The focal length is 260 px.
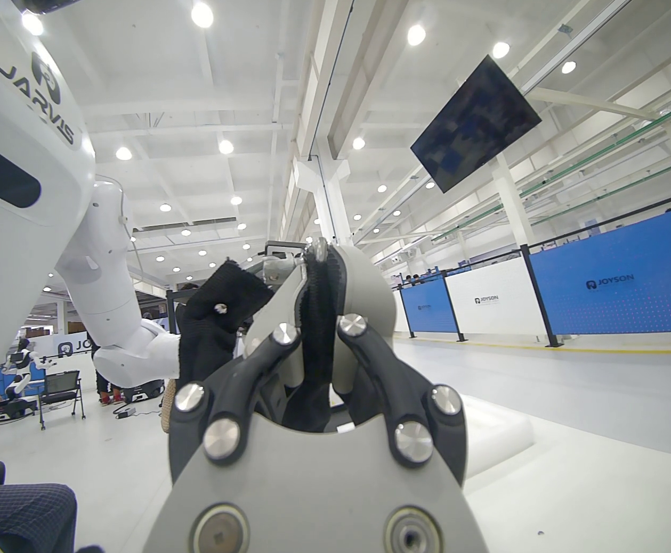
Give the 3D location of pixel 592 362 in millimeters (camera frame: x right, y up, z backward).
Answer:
(2285, -770, -2217)

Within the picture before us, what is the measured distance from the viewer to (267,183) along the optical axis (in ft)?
15.258

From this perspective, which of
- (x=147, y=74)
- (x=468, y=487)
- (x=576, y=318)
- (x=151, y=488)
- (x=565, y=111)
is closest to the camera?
(x=468, y=487)

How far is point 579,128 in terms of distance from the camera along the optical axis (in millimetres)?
3870

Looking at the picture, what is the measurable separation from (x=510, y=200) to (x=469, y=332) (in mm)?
1982

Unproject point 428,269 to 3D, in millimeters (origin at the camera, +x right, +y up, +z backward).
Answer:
(1831, 117, -5223)

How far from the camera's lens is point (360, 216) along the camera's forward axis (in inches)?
234.86

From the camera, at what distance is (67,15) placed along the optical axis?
64.48 inches

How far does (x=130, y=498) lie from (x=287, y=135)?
4144mm

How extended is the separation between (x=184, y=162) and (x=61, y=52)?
180.0cm

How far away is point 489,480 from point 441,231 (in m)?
5.562

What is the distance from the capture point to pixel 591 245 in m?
2.431

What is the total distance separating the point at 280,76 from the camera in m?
2.764

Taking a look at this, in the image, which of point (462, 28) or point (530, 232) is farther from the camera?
point (530, 232)

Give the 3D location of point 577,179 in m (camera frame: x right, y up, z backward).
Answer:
(4.162, 1.650, -4.211)

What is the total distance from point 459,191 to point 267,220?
4.112 meters

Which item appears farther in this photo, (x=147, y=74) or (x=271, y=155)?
(x=271, y=155)

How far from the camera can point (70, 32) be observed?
1764 millimetres

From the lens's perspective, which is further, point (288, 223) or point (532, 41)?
point (288, 223)

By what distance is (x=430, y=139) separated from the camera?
317.8 cm

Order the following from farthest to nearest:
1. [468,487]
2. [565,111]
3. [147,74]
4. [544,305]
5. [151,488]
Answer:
[565,111]
[544,305]
[147,74]
[151,488]
[468,487]

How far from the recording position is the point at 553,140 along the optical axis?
420.5 centimetres

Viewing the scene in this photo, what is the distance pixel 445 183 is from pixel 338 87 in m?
1.863
